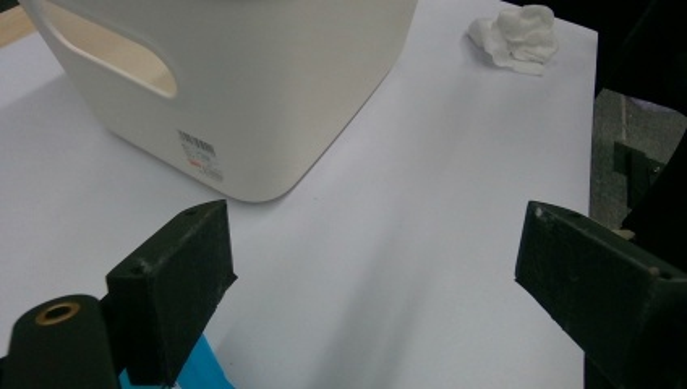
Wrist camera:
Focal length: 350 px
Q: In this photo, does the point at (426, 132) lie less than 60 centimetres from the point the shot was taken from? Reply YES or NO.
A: YES
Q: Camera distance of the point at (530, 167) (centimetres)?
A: 29.5 centimetres
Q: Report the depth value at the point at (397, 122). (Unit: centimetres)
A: 31.0 centimetres
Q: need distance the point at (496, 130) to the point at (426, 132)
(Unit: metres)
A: 0.067 metres
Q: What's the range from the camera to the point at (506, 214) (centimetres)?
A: 26.4 centimetres
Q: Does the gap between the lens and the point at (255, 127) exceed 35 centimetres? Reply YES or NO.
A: NO
